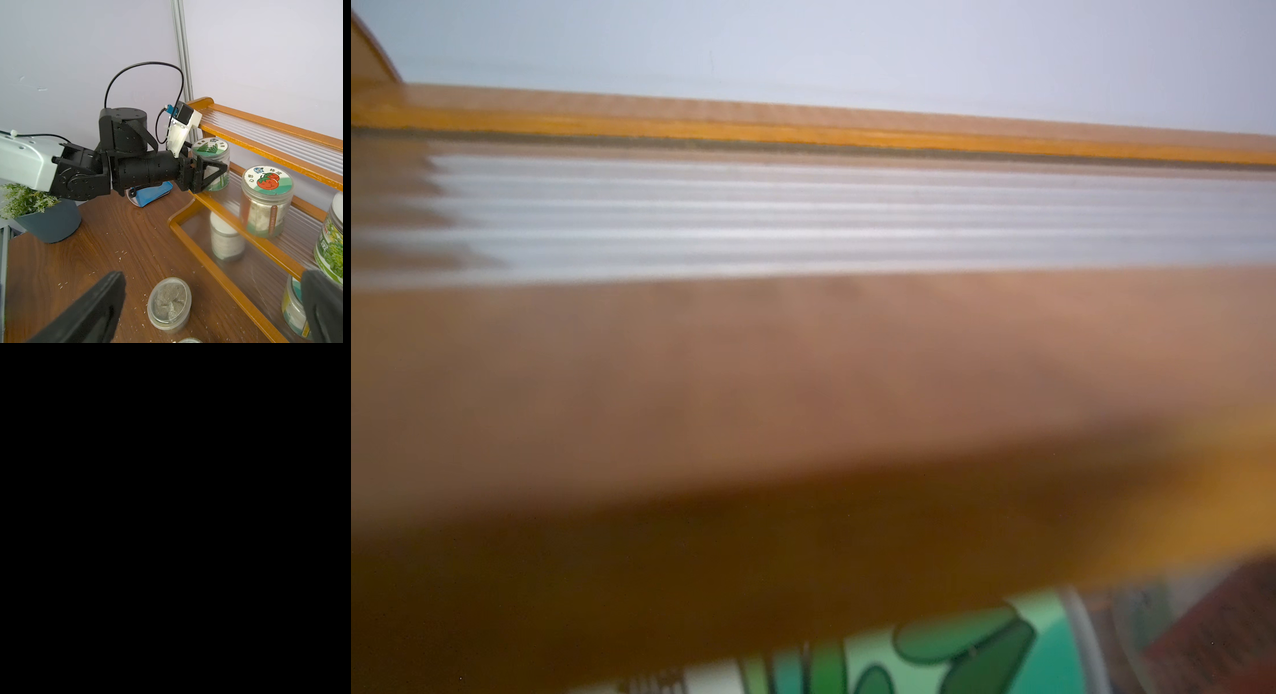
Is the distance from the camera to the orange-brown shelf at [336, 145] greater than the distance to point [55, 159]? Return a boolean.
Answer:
false
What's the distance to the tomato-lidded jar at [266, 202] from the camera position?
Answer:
approximately 277 millimetres
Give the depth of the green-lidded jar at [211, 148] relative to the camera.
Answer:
approximately 407 millimetres
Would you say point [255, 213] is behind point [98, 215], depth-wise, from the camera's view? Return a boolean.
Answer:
false
